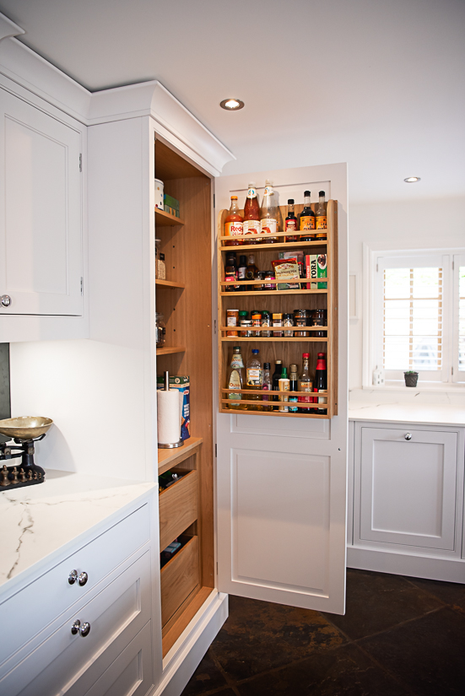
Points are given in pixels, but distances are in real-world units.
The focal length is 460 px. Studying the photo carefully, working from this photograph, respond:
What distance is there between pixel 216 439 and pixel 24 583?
1.27m

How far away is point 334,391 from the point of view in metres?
2.05

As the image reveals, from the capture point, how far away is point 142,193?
1.73m

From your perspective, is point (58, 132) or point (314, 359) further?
point (314, 359)

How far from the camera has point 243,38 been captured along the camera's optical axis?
142cm

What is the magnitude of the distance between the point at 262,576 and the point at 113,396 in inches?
47.1

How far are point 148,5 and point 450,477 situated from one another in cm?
268

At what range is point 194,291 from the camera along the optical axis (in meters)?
2.33

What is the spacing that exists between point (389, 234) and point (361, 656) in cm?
274

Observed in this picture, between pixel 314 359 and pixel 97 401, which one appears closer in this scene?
pixel 97 401

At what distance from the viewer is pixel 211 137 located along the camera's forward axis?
2.11 m

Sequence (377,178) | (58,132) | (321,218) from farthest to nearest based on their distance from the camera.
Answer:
(377,178)
(321,218)
(58,132)

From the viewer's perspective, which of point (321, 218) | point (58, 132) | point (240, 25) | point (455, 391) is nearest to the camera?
point (240, 25)

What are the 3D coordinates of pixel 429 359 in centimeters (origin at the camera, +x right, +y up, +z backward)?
(151, -9, -358)

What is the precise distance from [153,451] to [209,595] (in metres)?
1.00

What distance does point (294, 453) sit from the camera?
2195 millimetres

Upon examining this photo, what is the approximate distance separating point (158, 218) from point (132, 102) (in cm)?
57

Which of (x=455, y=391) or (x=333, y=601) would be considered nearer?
(x=333, y=601)

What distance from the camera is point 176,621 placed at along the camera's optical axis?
2059 millimetres

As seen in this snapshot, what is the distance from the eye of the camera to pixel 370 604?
2539 millimetres

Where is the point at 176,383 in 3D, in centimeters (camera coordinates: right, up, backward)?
(-27, -17, -229)

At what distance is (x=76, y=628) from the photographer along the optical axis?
128 cm

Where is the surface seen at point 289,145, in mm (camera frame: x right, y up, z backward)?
(288, 1016, -2332)
